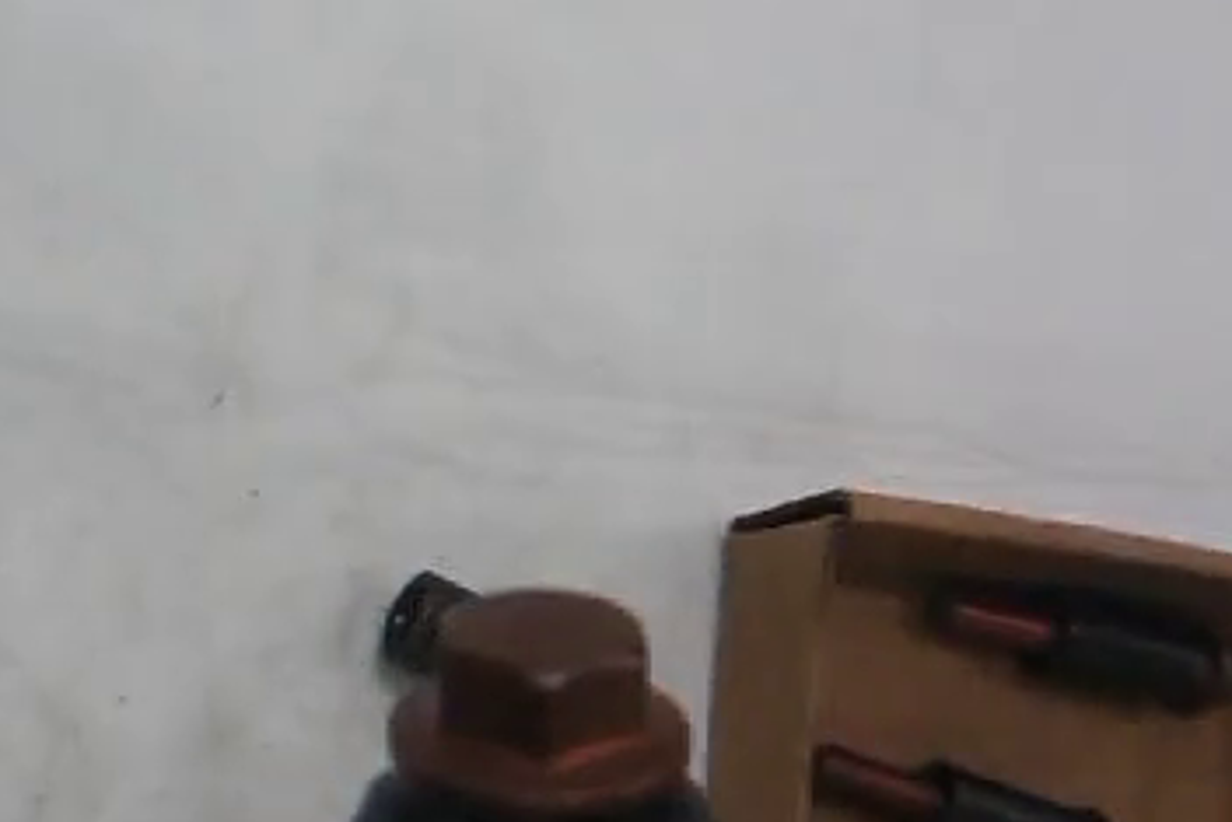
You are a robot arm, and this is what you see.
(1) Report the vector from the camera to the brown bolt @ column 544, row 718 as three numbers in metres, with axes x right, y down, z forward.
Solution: [0.000, 0.019, 0.107]
